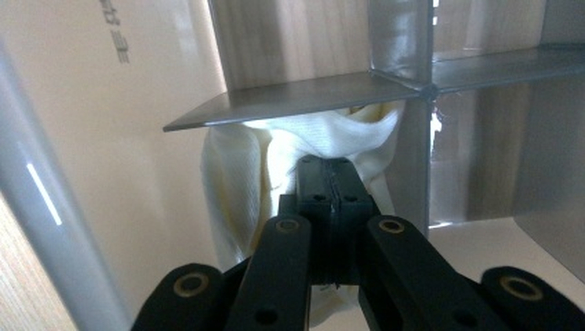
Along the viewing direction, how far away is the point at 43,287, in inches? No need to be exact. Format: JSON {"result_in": 6}
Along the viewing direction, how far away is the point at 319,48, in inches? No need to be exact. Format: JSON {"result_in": 4}
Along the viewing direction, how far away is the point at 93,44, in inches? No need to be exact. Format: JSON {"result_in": 4}
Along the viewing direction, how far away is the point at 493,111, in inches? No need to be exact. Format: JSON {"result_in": 4}
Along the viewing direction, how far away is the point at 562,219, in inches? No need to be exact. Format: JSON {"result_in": 5}
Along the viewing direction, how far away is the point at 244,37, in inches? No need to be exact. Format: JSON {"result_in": 4}
